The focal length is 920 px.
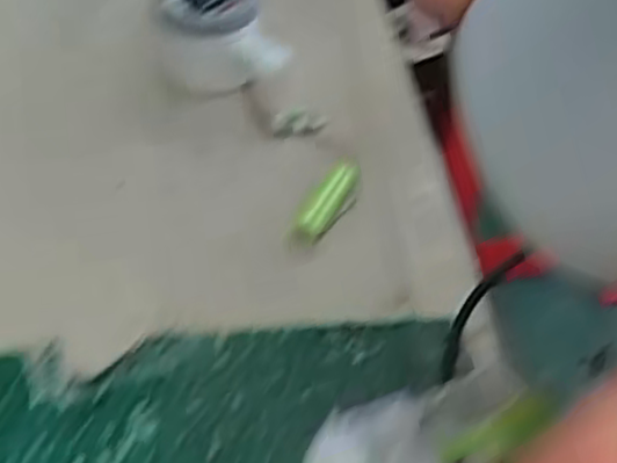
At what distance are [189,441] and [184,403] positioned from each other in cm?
1.7

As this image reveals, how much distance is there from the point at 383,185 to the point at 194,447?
0.181 meters

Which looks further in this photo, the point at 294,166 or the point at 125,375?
the point at 294,166

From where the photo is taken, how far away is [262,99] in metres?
0.495

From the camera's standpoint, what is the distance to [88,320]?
1.618 feet

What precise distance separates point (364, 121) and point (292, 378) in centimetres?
17.9

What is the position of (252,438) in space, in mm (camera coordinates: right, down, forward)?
(-23, 84, 379)

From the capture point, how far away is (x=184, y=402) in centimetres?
38.9

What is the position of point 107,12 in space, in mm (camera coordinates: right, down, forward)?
(-141, -153, 640)

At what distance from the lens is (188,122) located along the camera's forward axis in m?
0.525

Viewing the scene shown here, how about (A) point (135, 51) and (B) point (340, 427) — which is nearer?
(B) point (340, 427)

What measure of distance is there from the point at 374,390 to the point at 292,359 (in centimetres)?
3.8

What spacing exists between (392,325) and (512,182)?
27.9 centimetres

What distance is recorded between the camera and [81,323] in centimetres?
48.9

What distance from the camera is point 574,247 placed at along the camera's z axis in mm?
140

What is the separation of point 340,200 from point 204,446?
0.149 metres

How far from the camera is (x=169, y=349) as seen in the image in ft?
1.304

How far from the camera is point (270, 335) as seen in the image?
0.406 metres

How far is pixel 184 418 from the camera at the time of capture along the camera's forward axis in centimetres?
38.4

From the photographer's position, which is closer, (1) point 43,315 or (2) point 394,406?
(2) point 394,406

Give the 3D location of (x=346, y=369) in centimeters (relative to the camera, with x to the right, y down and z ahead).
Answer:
(1.6, 5.9, 39.8)
